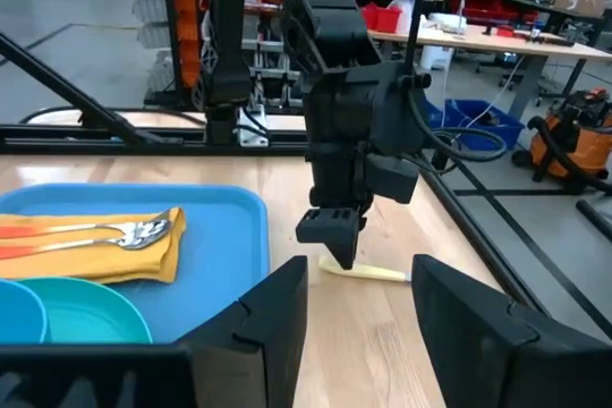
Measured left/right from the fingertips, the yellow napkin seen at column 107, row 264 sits 243 mm to the left.
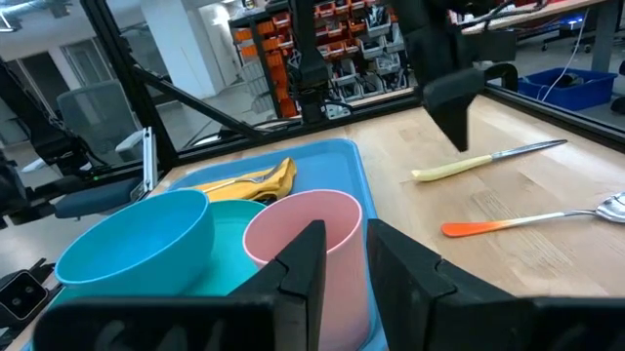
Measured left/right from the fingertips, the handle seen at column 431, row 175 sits 141 mm to the right.
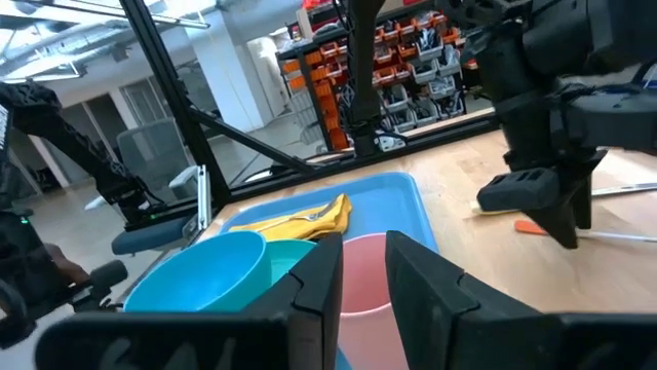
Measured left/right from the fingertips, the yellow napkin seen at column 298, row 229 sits 57 mm to the left.
